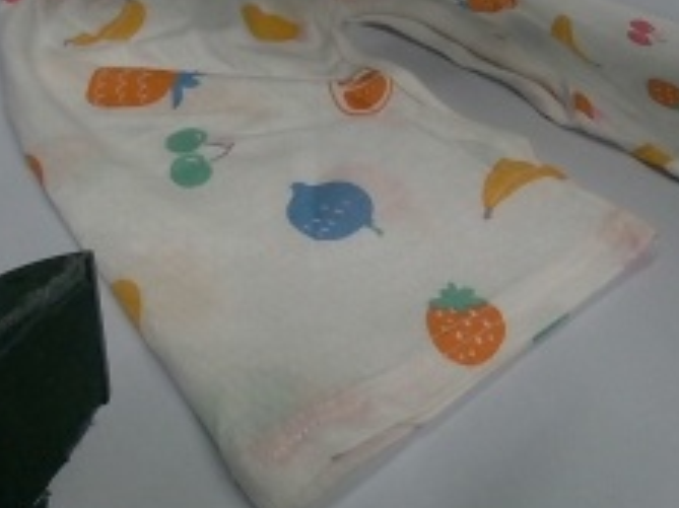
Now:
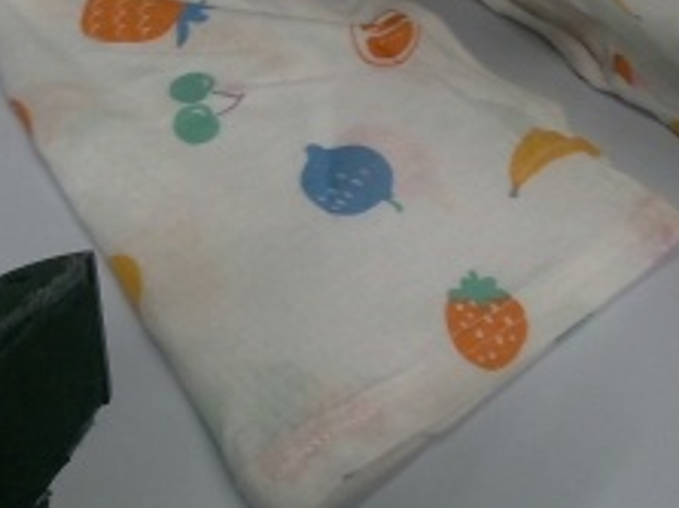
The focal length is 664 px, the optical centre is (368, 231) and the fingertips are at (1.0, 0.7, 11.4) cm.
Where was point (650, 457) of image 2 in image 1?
[634, 443]
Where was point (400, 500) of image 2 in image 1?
[389, 486]
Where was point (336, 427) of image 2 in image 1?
[324, 418]
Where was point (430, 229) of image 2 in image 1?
[409, 249]
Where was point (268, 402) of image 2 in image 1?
[259, 400]
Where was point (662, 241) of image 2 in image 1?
[630, 249]
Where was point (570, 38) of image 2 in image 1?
[533, 83]
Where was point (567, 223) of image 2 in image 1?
[539, 238]
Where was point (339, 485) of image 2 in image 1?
[327, 466]
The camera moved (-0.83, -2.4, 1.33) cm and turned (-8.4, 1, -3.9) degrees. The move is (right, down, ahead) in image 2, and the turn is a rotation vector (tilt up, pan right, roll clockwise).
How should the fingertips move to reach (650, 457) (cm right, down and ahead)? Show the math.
Same point in image 1: (634, 443)
Lens distortion: small
Without the rotation = (634, 443) rotated by (8.4, -1, 3.9) degrees = (600, 355)
Parallax in y = 355 − 457 = -102 px
Pixels from centre = 355 − 231 = 124 px
Depth = (focal length × move down − pixels from centre × move ahead) / parallax = (664 × (-2.4) − 124 × 1.33) / (-102) = (-1593.6 − 164.92) / (-102) = -1758.52 / (-102) = 17.2 cm
Right of the camera = (x − centre x) × depth / focal length = (650 − 368) × 17.2 / 664 = 7.3 cm
Down from the camera = (y − centre y) × depth / focal length = (457 − 231) × 17.2 / 664 = 5.9 cm
From the fingertips = (right, down, depth) − fingertips = (7.3, 5.9, 17.2) − (1.0, 0.7, 11.4) = (6.3, 5.2, 5.8) cm
Between the fingers? no
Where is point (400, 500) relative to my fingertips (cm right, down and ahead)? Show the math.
Same point in image 1: (389, 486)
Lens distortion: small
Without the rotation = (389, 486) rotated by (8.4, -1, 3.9) degrees = (363, 380)
Parallax in y = 380 − 500 = -120 px
Pixels from centre = 380 − 231 = 149 px
Depth = (focal length × move down − pixels from centre × move ahead) / parallax = (664 × (-2.4) − 149 × 1.33) / (-120) = (-1593.6 − 198.17) / (-120) = -1791.77 / (-120) = 14.9 cm
Right of the camera = (x − centre x) × depth / focal length = (400 − 368) × 14.9 / 664 = 0.7 cm
Down from the camera = (y − centre y) × depth / focal length = (500 − 231) × 14.9 / 664 = 6.0 cm
From the fingertips = (right, down, depth) − fingertips = (0.7, 6.0, 14.9) − (1.0, 0.7, 11.4) = (-0.3, 5.3, 3.5) cm
Between the fingers? no
